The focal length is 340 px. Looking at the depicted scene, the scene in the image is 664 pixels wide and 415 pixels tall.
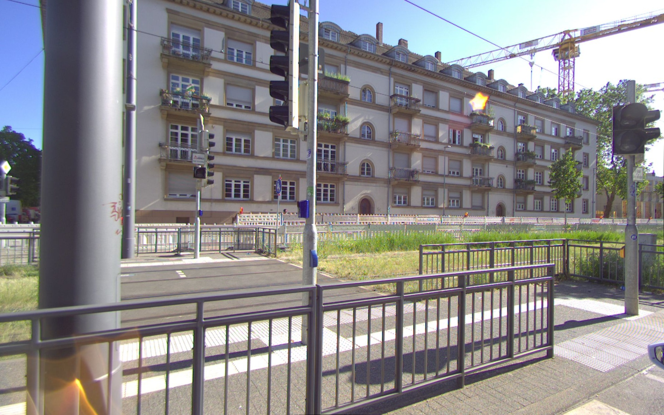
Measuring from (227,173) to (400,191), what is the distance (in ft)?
52.7

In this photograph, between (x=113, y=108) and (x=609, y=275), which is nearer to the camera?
(x=113, y=108)

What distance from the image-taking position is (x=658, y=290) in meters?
6.98

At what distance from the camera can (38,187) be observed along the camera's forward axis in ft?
5.41

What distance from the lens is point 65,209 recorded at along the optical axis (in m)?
1.65

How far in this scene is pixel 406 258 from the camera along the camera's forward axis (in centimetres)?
1164

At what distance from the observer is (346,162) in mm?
29025

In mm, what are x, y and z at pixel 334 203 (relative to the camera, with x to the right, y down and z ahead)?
(17, -483, 28457)

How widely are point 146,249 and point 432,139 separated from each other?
2797 cm

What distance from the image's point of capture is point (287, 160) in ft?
86.3

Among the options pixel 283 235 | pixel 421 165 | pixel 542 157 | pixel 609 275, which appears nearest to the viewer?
pixel 609 275

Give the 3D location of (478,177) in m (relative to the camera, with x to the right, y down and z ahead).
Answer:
(16.12, -3.44, 38.08)

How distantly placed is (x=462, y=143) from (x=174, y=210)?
28.5 m

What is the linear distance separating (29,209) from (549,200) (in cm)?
5242

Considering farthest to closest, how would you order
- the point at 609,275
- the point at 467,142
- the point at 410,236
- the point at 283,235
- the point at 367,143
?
the point at 467,142, the point at 367,143, the point at 410,236, the point at 283,235, the point at 609,275

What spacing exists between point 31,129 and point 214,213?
23.1m

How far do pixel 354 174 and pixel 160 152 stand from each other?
587 inches

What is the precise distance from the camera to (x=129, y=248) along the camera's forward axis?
11156 millimetres

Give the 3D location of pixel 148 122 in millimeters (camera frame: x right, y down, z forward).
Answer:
(-11828, -5317, 21649)

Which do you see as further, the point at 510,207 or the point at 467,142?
the point at 510,207

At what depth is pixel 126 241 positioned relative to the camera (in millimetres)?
11086

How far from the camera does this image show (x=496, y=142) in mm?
39088
